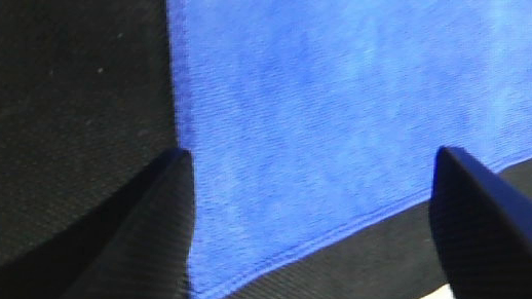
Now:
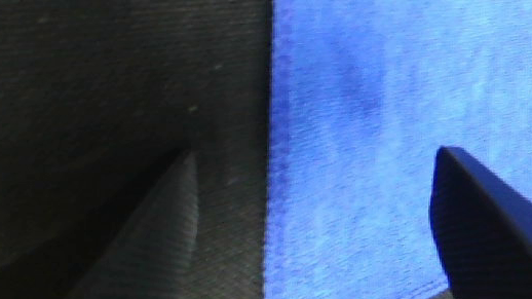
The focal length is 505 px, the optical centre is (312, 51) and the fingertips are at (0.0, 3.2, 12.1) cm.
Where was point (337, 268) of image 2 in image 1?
[250, 209]
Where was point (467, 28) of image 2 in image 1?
[351, 2]
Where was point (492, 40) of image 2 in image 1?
[377, 13]
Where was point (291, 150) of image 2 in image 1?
[193, 105]
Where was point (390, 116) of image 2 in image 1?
[287, 78]
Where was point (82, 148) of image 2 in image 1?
[6, 101]
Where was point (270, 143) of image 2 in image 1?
[174, 99]
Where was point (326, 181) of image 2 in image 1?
[230, 132]
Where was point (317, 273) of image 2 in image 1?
[230, 212]
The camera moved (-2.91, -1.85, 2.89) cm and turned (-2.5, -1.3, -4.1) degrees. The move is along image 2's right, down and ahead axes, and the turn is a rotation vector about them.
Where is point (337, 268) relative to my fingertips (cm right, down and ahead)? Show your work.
Same point in image 1: (250, 209)
Lens distortion: small
Without the rotation = (250, 209) rotated by (2.5, 1.3, 4.1) degrees = (252, 180)
Shift in y = 180 - 268 = -88 px
Pixels from centre = 180 - 51 = 129 px
Depth = (focal length * move down - pixels from centre * move ahead) / shift = (505 * (-1.85) - 129 * 2.89) / (-88) = (-934.25 - 372.81) / (-88) = -1307.06 / (-88) = 14.9 cm
Right of the camera = (x - centre x) * depth / focal length = (337 - 312) * 14.9 / 505 = 0.7 cm
Down from the camera = (y - centre y) * depth / focal length = (268 - 51) * 14.9 / 505 = 6.4 cm
Offset = (right, down, depth) - fingertips = (0.7, 6.4, 14.9) - (0.0, 3.2, 12.1) = (0.7, 3.2, 2.8) cm
Between the fingers? no
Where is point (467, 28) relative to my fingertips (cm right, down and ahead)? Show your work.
Same point in image 1: (351, 2)
Lens distortion: small
Without the rotation = (351, 2) rotated by (2.5, 1.3, 4.1) degrees = (367, -17)
Shift in x = 367 - 467 = -100 px
Pixels from centre = 367 - 312 = 55 px
Depth = (focal length * move right - pixels from centre * move ahead) / shift = (505 * (-2.91) - 55 * 2.89) / (-100) = (-1469.55 - 158.95) / (-100) = -1628.5 / (-100) = 16.3 cm
Right of the camera = (x - centre x) * depth / focal length = (467 - 312) * 16.3 / 505 = 5.0 cm
Down from the camera = (y - centre y) * depth / focal length = (28 - 51) * 16.3 / 505 = -0.7 cm
Offset = (right, down, depth) - fingertips = (5.0, -0.7, 16.3) - (0.0, 3.2, 12.1) = (5.0, -3.9, 4.2) cm
Between the fingers? no
